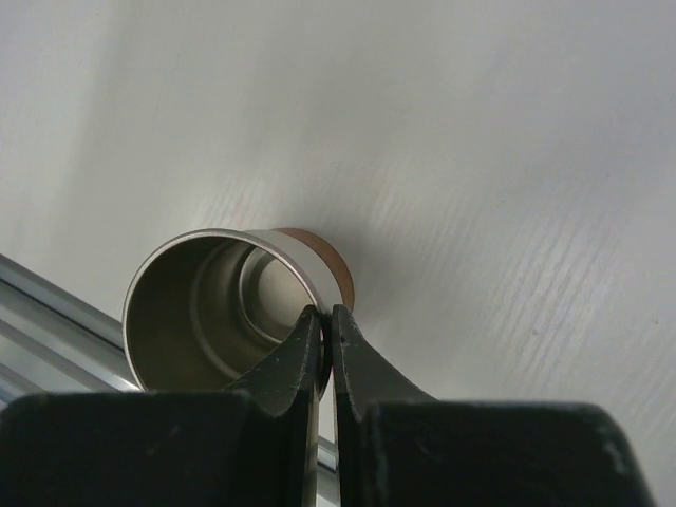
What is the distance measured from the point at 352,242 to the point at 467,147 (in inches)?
2.84

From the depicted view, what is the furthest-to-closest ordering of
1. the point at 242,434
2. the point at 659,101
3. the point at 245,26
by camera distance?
the point at 245,26, the point at 659,101, the point at 242,434

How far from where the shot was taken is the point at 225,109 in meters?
0.224

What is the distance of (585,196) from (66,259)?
298 mm

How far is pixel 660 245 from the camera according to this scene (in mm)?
178

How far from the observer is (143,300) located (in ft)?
0.501

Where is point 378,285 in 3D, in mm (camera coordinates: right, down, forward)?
(21, 15, 212)

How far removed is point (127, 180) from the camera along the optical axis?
0.805ft

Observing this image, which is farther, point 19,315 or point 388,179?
point 19,315

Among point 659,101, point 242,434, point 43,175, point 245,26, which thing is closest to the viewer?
point 242,434

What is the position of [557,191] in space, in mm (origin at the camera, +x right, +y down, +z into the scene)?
(99, -30, 186)

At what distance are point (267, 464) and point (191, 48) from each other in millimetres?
239

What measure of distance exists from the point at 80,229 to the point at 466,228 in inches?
9.11

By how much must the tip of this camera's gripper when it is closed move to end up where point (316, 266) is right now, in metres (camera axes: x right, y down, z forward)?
(-0.005, -0.016, 0.015)

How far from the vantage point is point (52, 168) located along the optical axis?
0.851 ft

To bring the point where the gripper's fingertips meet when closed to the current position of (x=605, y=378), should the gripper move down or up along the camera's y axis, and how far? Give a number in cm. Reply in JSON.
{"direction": "down", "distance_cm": 3.6}

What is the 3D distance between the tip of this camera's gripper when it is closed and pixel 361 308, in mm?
69

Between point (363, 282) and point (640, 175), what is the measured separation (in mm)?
133

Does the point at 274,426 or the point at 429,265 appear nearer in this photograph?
the point at 274,426

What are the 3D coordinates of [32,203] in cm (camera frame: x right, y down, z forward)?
(-19.9, -3.5, 26.7)

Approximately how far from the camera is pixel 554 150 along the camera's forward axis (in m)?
0.185

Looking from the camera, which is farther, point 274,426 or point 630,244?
point 630,244

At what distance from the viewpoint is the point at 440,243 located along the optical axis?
0.663ft

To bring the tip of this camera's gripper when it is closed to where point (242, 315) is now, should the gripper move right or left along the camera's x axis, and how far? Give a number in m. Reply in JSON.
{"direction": "left", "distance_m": 0.043}

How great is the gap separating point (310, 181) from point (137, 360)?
0.384ft

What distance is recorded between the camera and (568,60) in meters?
0.180

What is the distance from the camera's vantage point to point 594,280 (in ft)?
0.611
